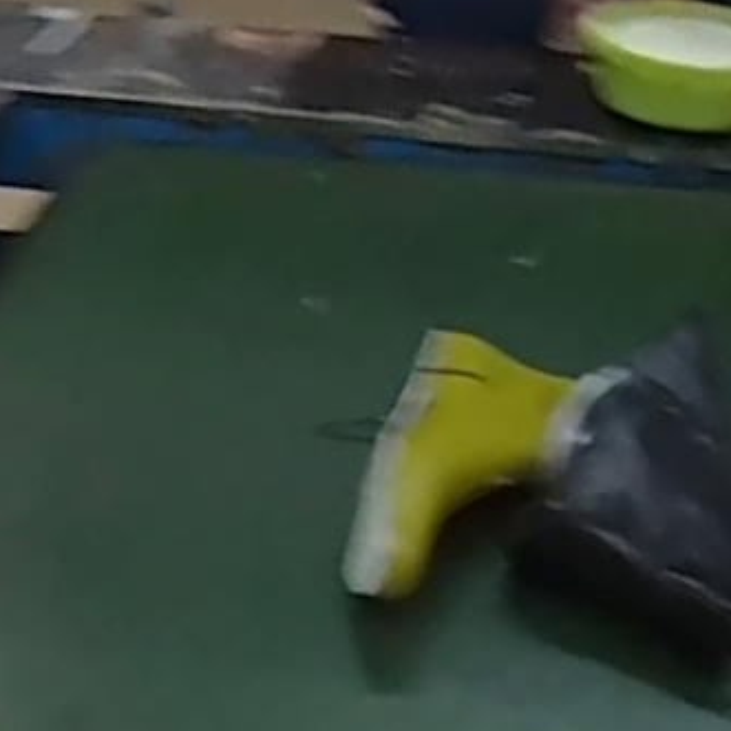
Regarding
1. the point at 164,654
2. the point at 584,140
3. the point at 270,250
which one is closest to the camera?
the point at 164,654

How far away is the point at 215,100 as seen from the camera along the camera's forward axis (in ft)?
3.951

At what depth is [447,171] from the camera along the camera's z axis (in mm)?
1077

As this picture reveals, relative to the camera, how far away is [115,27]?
51.33 inches

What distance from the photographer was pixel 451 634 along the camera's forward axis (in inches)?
27.70

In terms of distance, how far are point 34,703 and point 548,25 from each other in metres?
0.922

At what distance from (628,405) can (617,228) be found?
0.318 metres

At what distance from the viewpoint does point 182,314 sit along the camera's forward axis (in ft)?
3.289

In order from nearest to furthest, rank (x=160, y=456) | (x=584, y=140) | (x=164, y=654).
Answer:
(x=164, y=654) → (x=160, y=456) → (x=584, y=140)

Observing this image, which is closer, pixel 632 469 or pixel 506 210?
pixel 632 469

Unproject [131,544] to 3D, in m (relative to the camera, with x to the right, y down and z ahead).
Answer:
(-0.140, 0.107, 0.775)

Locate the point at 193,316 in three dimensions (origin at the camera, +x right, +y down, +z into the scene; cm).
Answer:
(-13.5, -3.9, 100.1)

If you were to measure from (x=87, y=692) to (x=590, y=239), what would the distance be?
1.812 ft

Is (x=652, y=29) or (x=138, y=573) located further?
(x=652, y=29)

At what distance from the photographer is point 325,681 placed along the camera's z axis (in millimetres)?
690

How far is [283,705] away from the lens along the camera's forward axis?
674 millimetres

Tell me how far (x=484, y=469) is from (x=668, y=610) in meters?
0.134

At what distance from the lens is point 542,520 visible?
721mm

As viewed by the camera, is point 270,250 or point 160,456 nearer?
point 160,456

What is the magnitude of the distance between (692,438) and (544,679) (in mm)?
176

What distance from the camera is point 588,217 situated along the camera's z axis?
104.2 cm

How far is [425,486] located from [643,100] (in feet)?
1.811

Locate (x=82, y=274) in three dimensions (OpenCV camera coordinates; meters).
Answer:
(-0.244, -0.079, 1.108)
